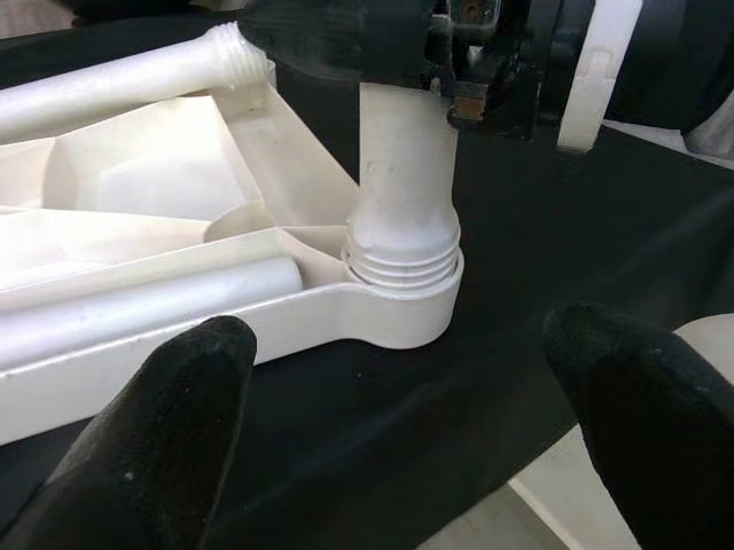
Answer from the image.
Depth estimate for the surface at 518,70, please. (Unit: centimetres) 11.1cm.
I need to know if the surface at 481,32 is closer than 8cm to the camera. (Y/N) N.
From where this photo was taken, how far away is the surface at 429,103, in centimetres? 14.1cm.
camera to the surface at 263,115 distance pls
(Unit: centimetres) 37.9cm.
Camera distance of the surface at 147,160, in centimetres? 30.8cm.
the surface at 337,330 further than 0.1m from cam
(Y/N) Y.
